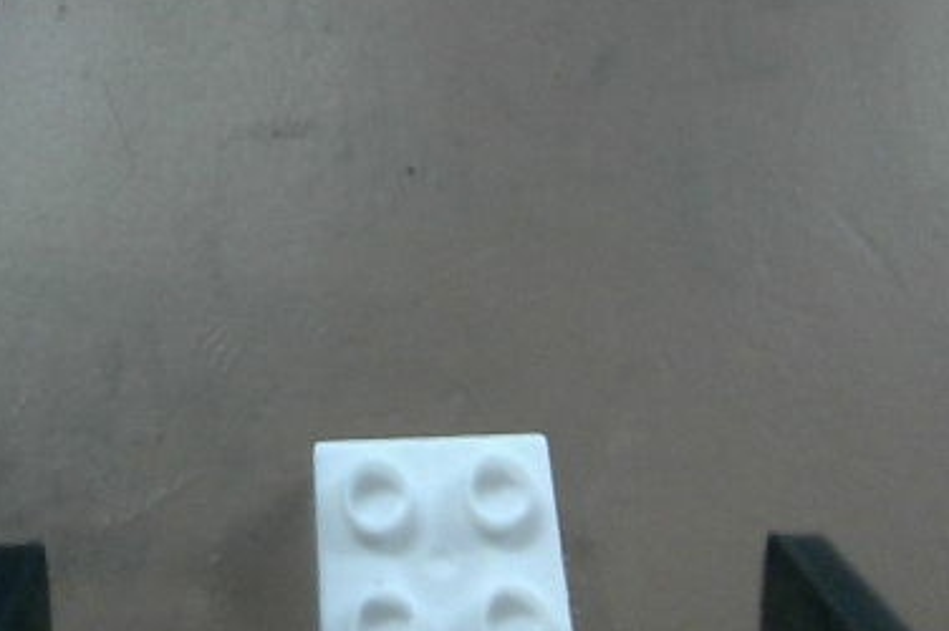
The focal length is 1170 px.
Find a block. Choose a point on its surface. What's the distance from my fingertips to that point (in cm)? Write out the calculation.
Where the fingertips would meet: pixel (399, 569), depth ~ 16.0 cm
Block: pixel (445, 607), depth ~ 14.8 cm
Ahead = object depth - fingertip depth = 14.8 - 16.0 = -1.2 cm
Right of the fingertips ~ 0.5 cm
Down from the fingertips ~ 0.0 cm
Straight-line distance = sqrt(ahead**2 + right**2 + down**2) = sqrt((-1.2)**2 + 0.5**2 + 0.0**2) = 1.3 cm
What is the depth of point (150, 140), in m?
0.200
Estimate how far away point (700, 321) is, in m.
0.187
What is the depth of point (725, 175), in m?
0.199
